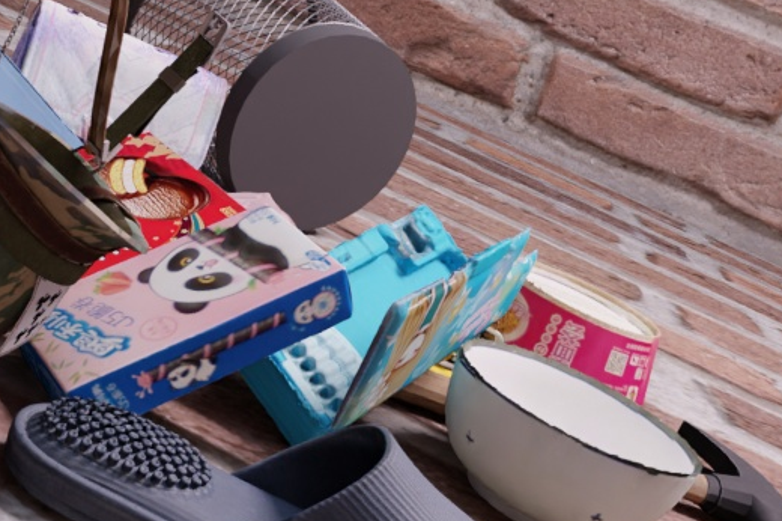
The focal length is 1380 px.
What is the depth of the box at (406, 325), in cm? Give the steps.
Opposite edges: (269, 416), (526, 231)
Actual size ≈ 18.6 cm
Size in the image = √((526 - 269)² + (416 - 231)²) = 317 px
Depth = focal length · actual size / size in the image = 1380 · 18.6 / 317 = 81.0 cm
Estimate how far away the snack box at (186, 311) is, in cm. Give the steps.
Opposite edges: (38, 377), (327, 254)
Actual size ≈ 15.8 cm
Size in the image = √((327 - 38)² + (377 - 254)²) = 314 px
Depth = focal length · actual size / size in the image = 1380 · 15.8 / 314 = 69.4 cm
